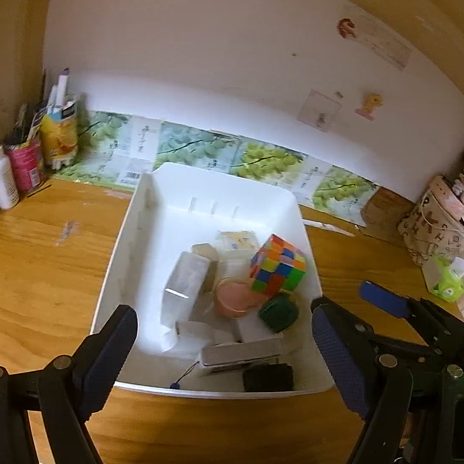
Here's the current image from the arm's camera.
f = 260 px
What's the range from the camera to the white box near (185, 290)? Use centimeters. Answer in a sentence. Looking through the camera, the white box near (185, 290) is about 24.7 cm away.
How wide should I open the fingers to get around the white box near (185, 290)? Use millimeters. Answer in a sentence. Width-wise, the white box near (185, 290) comes in at 33 mm.
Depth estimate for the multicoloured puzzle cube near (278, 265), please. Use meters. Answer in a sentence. The multicoloured puzzle cube near (278, 265) is at a depth of 0.307 m.
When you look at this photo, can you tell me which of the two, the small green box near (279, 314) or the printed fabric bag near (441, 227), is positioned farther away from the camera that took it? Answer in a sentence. Comparing the printed fabric bag near (441, 227) and the small green box near (279, 314), the more distant object is the printed fabric bag.
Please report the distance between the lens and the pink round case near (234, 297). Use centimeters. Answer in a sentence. The pink round case near (234, 297) appears at a camera distance of 31.4 cm.
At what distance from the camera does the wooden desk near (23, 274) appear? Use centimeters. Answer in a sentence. The depth of the wooden desk near (23, 274) is 28.2 cm.
